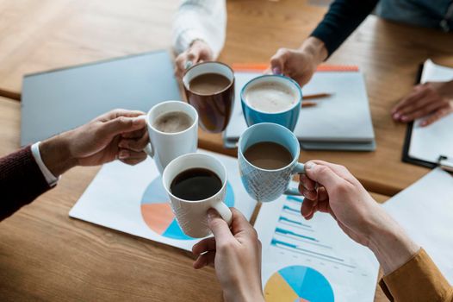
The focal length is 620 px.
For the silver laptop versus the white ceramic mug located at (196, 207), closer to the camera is the white ceramic mug.
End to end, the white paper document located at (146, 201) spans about 0.284 m.
